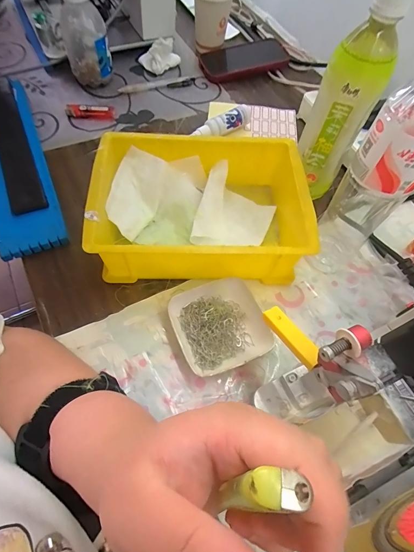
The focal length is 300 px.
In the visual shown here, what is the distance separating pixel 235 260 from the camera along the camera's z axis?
32.3 cm

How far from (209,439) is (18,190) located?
0.490 metres

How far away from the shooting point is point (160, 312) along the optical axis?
0.343 metres

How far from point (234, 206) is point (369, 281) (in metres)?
0.195

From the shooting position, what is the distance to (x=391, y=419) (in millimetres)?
259

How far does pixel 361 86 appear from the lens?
1.044ft

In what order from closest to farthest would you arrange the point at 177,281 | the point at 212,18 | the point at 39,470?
the point at 39,470 → the point at 177,281 → the point at 212,18

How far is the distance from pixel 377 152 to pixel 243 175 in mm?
198

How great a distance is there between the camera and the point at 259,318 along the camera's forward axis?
0.333 meters

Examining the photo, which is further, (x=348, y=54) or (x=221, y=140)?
(x=221, y=140)

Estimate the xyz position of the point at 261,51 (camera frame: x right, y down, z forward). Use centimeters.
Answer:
(10.5, -43.3, 62.5)

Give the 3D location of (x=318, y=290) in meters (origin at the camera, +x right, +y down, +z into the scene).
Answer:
(0.138, 0.019, 0.377)

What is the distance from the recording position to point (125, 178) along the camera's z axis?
0.384 meters

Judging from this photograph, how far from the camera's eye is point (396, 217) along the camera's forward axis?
0.447 metres

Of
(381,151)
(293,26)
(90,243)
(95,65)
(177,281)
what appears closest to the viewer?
(381,151)

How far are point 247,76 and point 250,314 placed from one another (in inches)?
18.88

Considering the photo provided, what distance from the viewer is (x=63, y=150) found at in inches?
18.26

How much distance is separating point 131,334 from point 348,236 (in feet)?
1.001

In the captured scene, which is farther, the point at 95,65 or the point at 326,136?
the point at 95,65

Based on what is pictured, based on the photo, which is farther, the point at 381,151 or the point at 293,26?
the point at 293,26

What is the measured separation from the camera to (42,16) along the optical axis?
533 mm

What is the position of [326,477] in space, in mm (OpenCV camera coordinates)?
(41, 69, 98)

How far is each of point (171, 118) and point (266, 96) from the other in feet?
0.623
